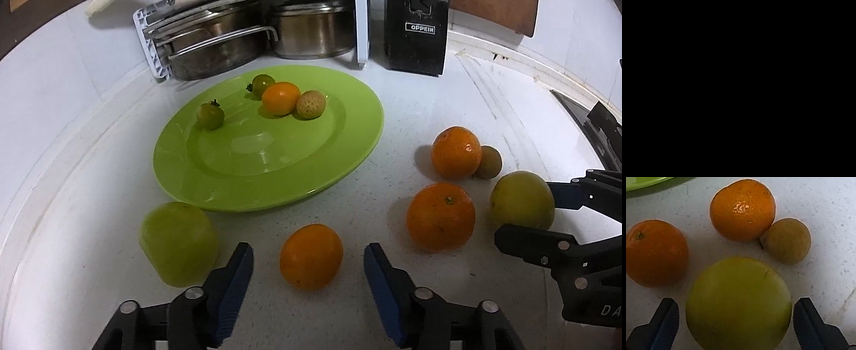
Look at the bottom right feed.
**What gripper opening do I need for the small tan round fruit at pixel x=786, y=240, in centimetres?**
I'd put it at 2.7 centimetres.

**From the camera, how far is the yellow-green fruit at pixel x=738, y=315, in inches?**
3.7 inches or so.

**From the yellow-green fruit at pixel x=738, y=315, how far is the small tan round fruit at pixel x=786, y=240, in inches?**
roughly 2.4 inches

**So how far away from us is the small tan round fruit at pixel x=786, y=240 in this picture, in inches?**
That's 5.5 inches.

